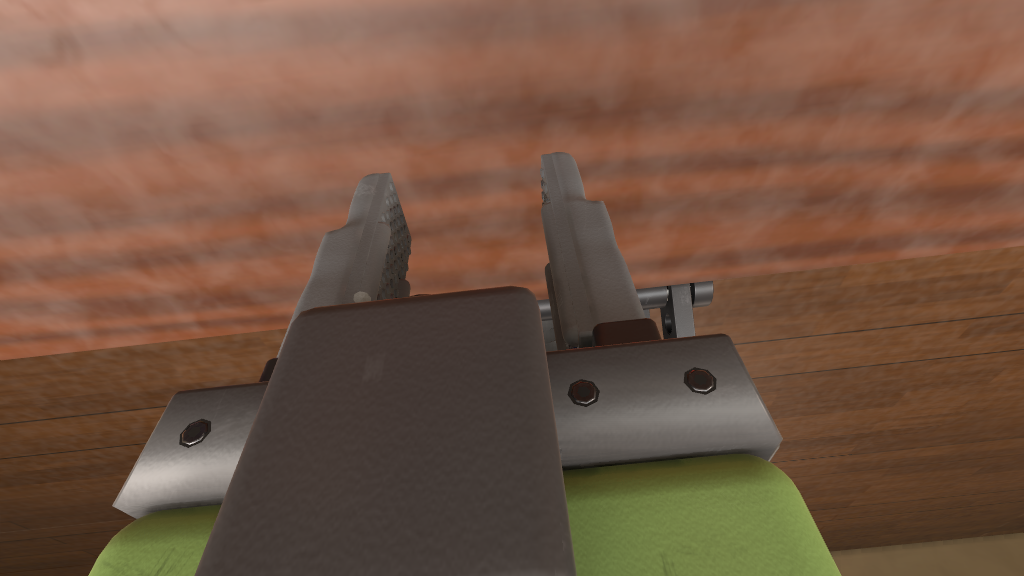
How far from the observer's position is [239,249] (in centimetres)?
37.6

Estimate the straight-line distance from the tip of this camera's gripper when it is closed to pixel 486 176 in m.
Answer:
0.196

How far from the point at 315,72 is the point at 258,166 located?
0.086 m

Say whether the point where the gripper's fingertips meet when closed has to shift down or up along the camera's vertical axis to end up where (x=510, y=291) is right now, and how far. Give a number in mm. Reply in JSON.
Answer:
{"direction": "down", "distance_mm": 31}

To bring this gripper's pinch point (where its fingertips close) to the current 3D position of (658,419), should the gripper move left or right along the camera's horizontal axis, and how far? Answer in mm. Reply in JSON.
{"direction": "right", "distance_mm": 35}

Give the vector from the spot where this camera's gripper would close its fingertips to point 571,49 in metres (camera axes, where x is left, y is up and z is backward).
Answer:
(-0.051, 0.119, -0.129)

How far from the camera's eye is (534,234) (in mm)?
385

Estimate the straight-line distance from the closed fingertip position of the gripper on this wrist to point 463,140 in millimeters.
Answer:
184

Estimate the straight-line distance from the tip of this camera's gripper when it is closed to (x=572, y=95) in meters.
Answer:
0.187

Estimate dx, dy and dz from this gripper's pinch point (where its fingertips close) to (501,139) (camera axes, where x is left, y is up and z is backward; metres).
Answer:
(-0.006, 0.075, -0.168)

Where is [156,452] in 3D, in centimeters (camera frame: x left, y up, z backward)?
(5.4, -2.5, -6.9)

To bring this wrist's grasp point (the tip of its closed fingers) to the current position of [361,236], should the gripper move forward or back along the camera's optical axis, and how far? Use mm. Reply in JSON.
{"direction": "back", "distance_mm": 33}

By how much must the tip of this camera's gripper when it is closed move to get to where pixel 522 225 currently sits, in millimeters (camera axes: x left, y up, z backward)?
(-22, 22, -222)

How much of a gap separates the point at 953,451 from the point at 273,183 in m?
3.697

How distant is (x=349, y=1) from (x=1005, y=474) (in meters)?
4.447

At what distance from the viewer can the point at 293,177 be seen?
334 millimetres

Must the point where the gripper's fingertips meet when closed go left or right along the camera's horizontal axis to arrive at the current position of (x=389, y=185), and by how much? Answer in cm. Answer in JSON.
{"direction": "left", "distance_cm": 2.5}

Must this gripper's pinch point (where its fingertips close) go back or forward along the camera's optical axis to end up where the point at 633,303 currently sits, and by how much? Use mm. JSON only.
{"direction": "back", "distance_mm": 60}

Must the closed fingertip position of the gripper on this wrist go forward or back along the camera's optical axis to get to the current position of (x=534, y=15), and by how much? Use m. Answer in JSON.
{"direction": "forward", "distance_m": 0.115}

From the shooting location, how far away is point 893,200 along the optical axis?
0.383m
